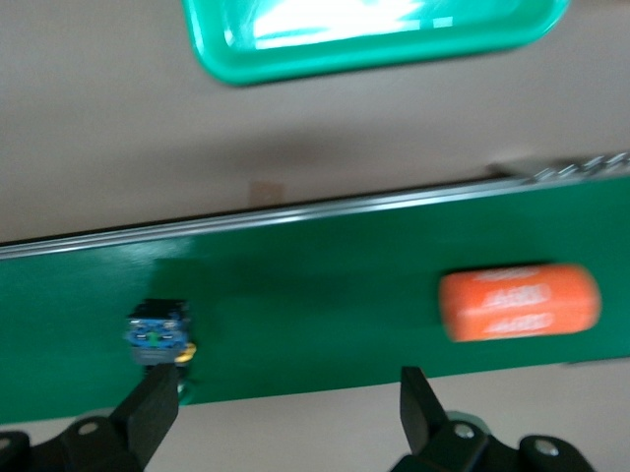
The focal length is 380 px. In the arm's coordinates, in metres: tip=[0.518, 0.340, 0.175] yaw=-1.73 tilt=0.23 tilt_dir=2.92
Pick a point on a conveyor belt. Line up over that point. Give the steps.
Conveyor belt: at (326, 295)
Going straight down, the gripper lands at: (302, 268)
Gap right in the image ≈ 0.017 m
Gap up in the image ≈ -0.023 m
Image right, in the arm's axes = (cos(yaw), sin(yaw)) = (cos(-1.73), sin(-1.73)) = (-0.159, -0.987)
Image up, in the arm's axes = (-sin(yaw), cos(yaw)) = (0.987, -0.159)
Move = gap right × image right + gap up × image up = 0.017 × (-0.159, -0.987) + (-0.023) × (0.987, -0.159) = (-0.025, -0.013) m
Target = tip + move = (0.518, 0.340) + (-0.025, -0.013) = (0.493, 0.327) m
Distance to move = √((-0.025)² + (-0.013)²) = 0.028 m
Lined up before moving (within 0.02 m)? 0.028 ≥ 0.02, so no
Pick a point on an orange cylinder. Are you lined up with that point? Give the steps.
Orange cylinder: at (520, 303)
Going straight down, the gripper lands at: (302, 268)
Gap right in the image ≈ 0.145 m
Gap up in the image ≈ -0.017 m
Image right, in the arm's axes = (cos(yaw), sin(yaw)) = (cos(-1.73), sin(-1.73)) = (-0.159, -0.987)
Image up, in the arm's axes = (-sin(yaw), cos(yaw)) = (0.987, -0.159)
Move = gap right × image right + gap up × image up = 0.145 × (-0.159, -0.987) + (-0.017) × (0.987, -0.159) = (-0.040, -0.140) m
Target = tip + move = (0.518, 0.340) + (-0.040, -0.140) = (0.478, 0.200) m
Distance to move = √((-0.040)² + (-0.140)²) = 0.146 m
Lined up (within 0.02 m)? 0.146 ≥ 0.02, so no
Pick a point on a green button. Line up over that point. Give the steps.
Green button: at (158, 333)
Going straight down, the gripper lands at: (302, 268)
Gap right in the image ≈ -0.103 m
Gap up in the image ≈ -0.044 m
Image right, in the arm's axes = (cos(yaw), sin(yaw)) = (cos(-1.73), sin(-1.73)) = (-0.159, -0.987)
Image up, in the arm's axes = (-sin(yaw), cos(yaw)) = (0.987, -0.159)
Move = gap right × image right + gap up × image up = -0.103 × (-0.159, -0.987) + (-0.044) × (0.987, -0.159) = (-0.027, 0.109) m
Target = tip + move = (0.518, 0.340) + (-0.027, 0.109) = (0.491, 0.449) m
Distance to move = √((-0.027)² + 0.109²) = 0.112 m
Lined up before moving (within 0.02 m)? 0.112 ≥ 0.02, so no
